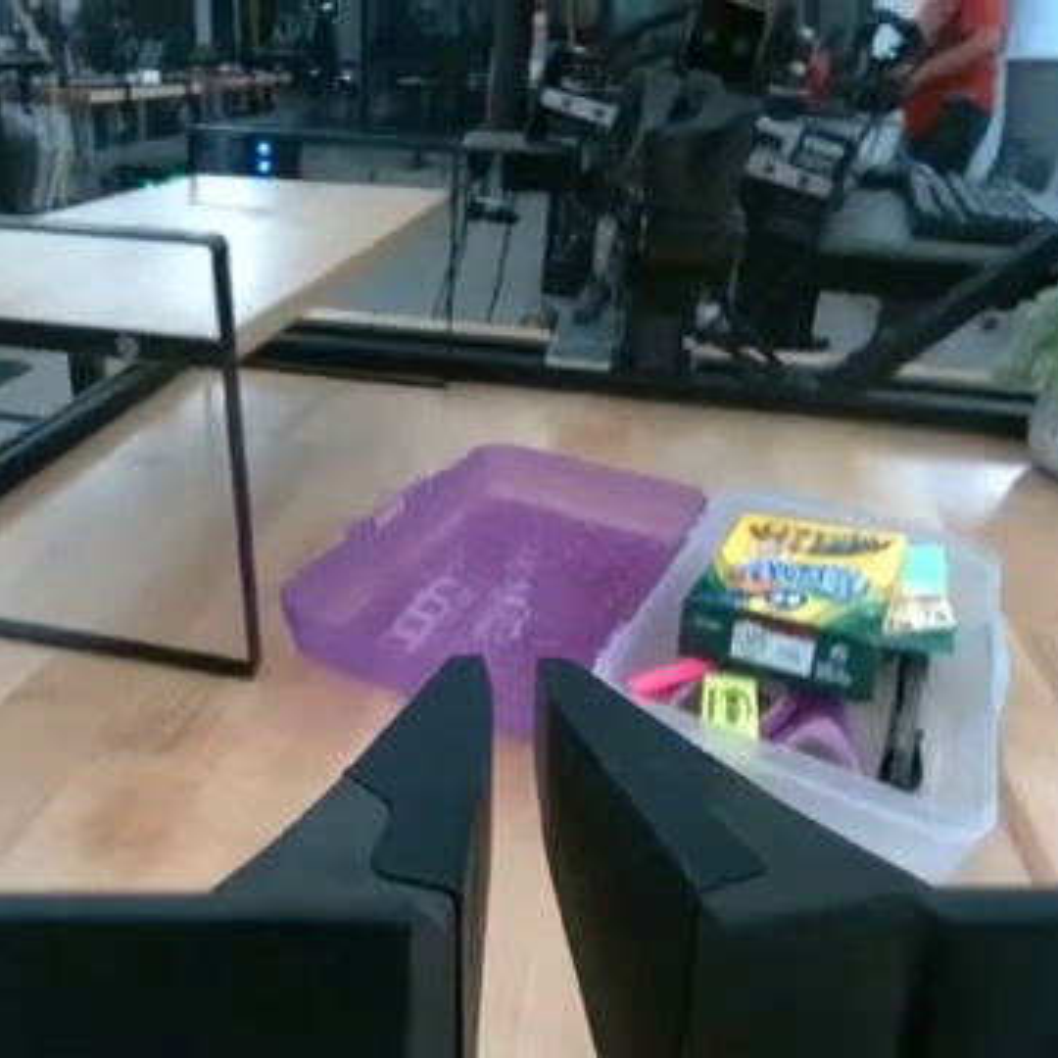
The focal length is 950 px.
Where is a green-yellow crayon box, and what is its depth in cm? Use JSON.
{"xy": [789, 601], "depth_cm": 36.6}
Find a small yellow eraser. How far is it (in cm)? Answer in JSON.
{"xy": [730, 692], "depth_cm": 35.7}
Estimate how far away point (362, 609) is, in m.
0.435
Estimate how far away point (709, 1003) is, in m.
0.057
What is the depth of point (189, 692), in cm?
38.3
